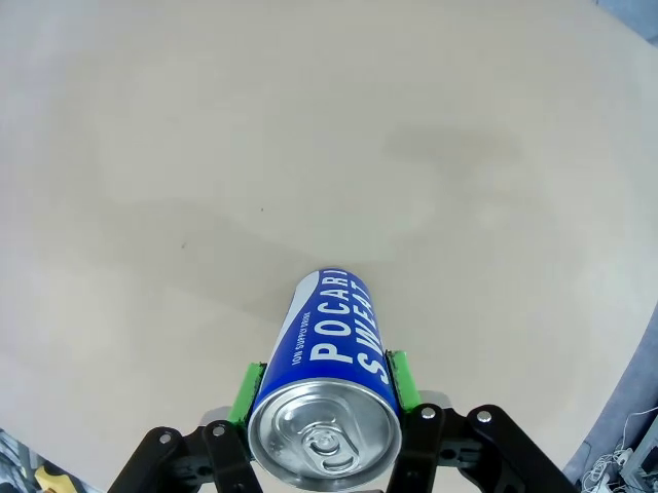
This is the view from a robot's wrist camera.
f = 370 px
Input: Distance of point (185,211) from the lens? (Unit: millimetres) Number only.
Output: 218
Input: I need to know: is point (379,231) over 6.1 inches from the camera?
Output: Yep
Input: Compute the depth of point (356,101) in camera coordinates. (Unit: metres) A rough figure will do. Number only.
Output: 0.20
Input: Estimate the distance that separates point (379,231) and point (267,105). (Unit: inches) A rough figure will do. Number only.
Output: 4
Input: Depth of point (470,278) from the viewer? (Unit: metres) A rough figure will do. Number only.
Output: 0.22
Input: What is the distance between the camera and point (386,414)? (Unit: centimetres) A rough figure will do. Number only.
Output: 11
